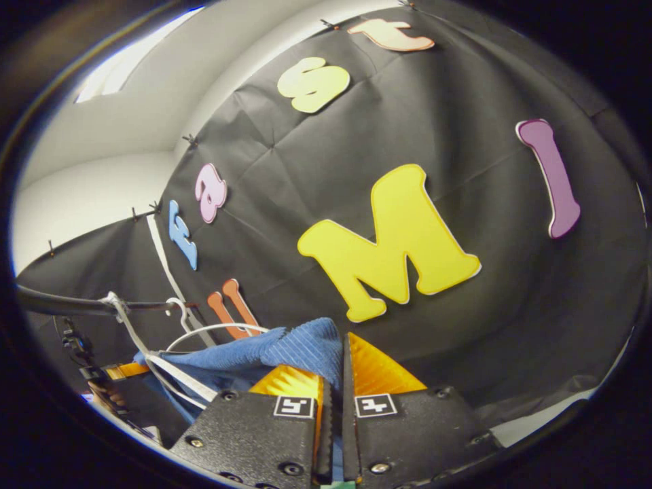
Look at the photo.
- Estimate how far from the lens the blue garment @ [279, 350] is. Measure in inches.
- 4.5 inches
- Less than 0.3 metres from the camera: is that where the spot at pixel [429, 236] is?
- no
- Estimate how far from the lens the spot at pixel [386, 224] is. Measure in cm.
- 41.8 centimetres
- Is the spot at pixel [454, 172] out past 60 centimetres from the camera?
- no
